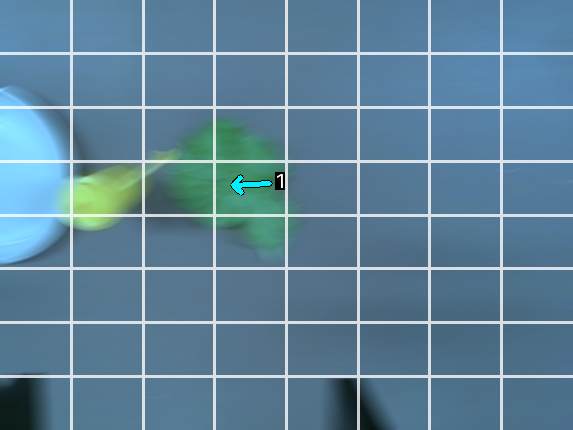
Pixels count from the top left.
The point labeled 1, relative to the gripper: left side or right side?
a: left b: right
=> b
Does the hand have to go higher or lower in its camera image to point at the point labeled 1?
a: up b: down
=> a
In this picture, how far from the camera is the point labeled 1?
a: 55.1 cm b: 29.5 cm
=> a
